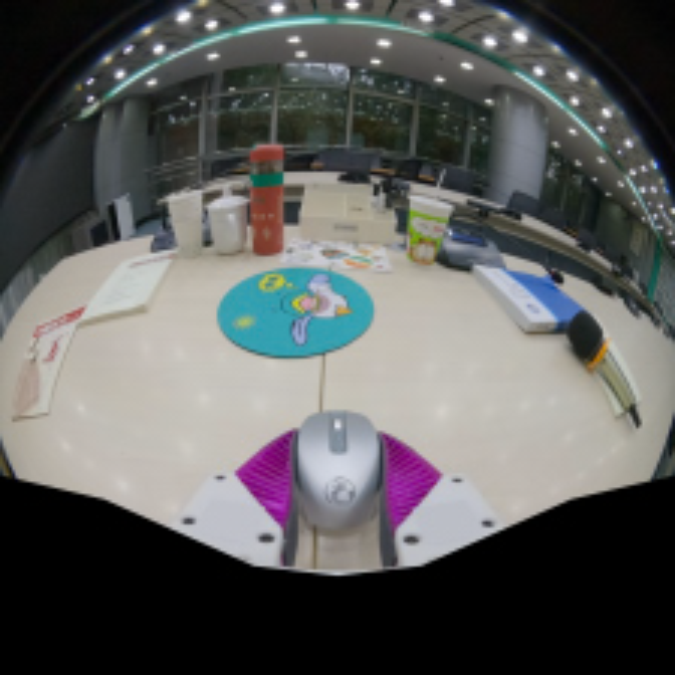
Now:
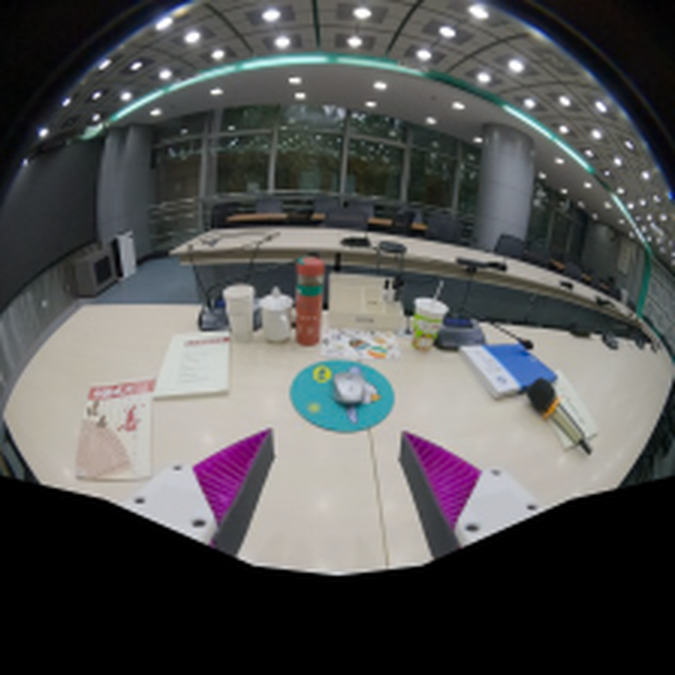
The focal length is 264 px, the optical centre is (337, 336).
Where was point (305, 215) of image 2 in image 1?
[305, 163]
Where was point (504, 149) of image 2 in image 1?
[516, 111]
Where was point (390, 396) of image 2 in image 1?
[367, 310]
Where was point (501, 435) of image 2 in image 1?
[540, 384]
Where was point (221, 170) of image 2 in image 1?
[224, 132]
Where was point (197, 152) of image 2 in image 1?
[197, 115]
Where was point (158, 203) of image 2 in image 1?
[157, 165]
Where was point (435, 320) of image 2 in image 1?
[438, 219]
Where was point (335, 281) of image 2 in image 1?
[312, 188]
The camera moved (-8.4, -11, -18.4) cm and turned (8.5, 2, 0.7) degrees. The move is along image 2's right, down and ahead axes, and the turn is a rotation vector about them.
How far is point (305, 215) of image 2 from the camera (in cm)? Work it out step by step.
Same point in image 1: (305, 163)
Lens distortion: too large to triangulate
Depth by eye ~ 274.1 cm
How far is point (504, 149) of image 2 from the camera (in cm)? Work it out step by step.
Same point in image 1: (516, 111)
Lens distortion: too large to triangulate
Depth by eye ~ 270.5 cm
